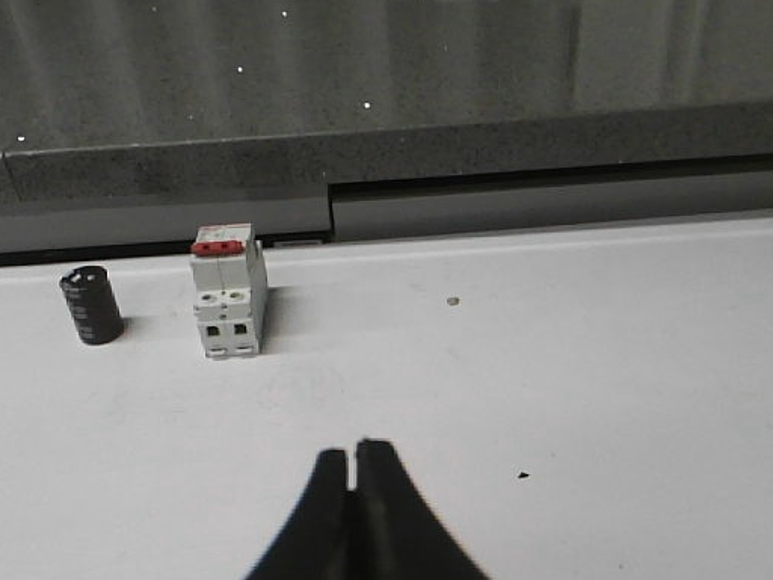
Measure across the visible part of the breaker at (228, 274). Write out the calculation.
True size ≈ 8.4 cm
Edge pixels: (225, 226), (234, 356)
Apparent size = √((234 - 225)² + (356 - 226)²) = 130 px
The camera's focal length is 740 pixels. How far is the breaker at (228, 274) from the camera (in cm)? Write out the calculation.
Depth = focal length × true size / apparent size = 740 × 8.4 / 130 = 47.8 cm
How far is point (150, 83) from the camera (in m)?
0.646
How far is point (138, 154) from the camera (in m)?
0.536
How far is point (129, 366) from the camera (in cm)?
48.4
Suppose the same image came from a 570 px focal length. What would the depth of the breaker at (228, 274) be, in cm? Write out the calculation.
Depth = focal length × true size / apparent size = 570 × 8.4 / 130 = 36.8 cm
